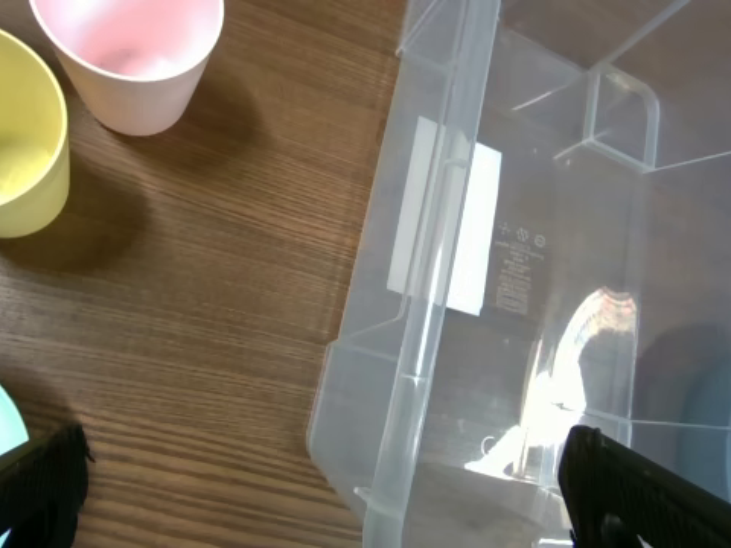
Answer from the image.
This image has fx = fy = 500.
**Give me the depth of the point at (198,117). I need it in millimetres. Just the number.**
283

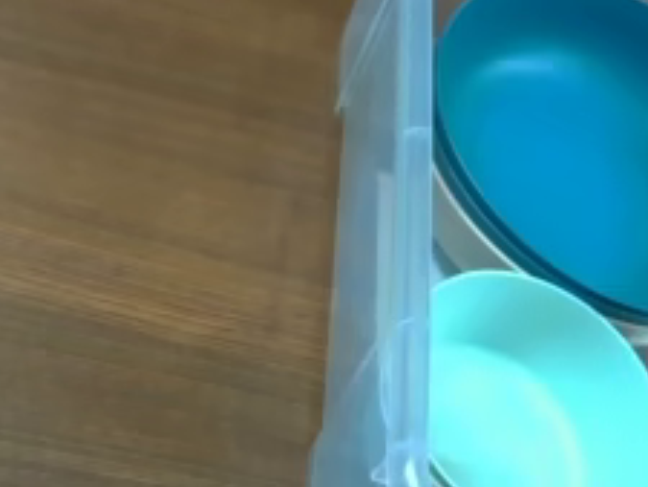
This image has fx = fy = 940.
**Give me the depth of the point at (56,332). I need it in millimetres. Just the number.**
389

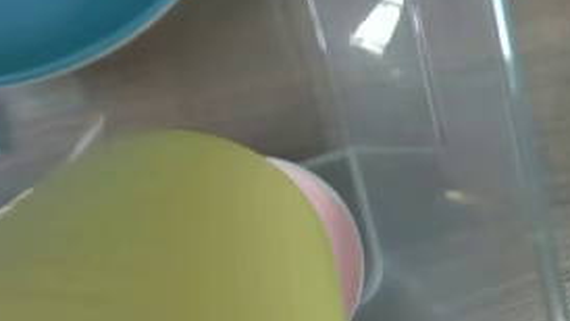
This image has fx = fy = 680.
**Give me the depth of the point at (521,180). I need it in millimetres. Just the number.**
337

